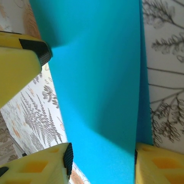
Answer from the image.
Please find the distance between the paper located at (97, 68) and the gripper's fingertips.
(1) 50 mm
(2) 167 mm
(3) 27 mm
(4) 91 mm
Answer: 1
